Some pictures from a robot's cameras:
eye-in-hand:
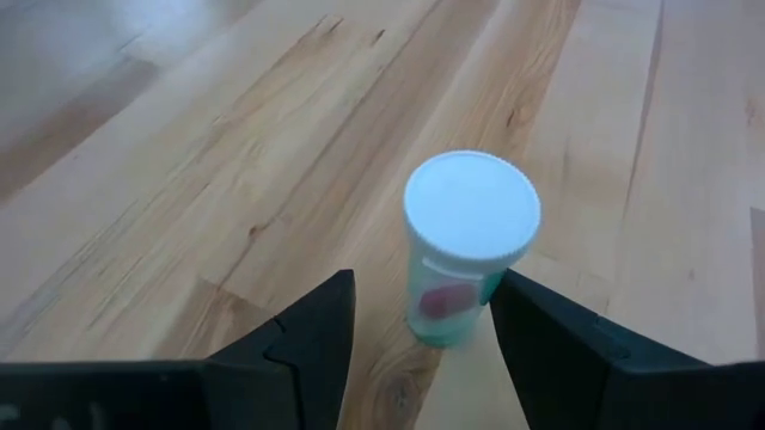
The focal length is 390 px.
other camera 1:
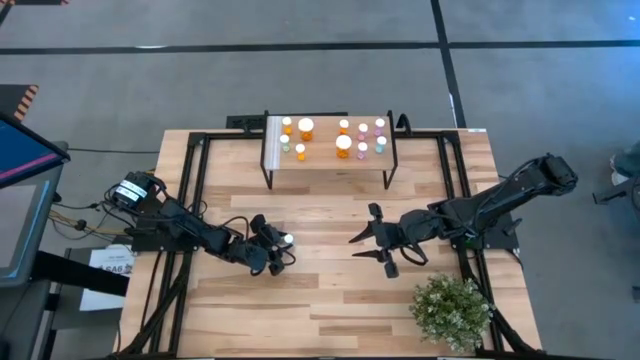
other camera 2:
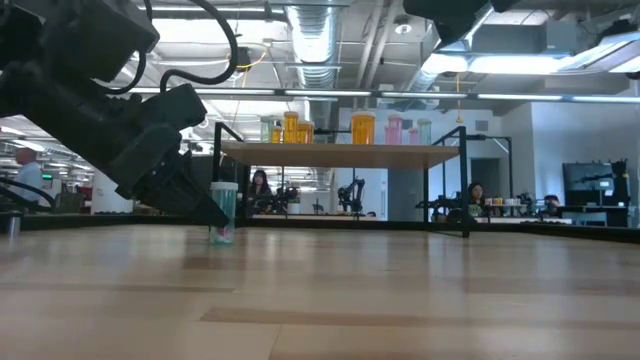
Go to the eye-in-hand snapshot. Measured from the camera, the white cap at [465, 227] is 73mm away.
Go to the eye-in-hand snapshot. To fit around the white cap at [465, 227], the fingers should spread 26mm.
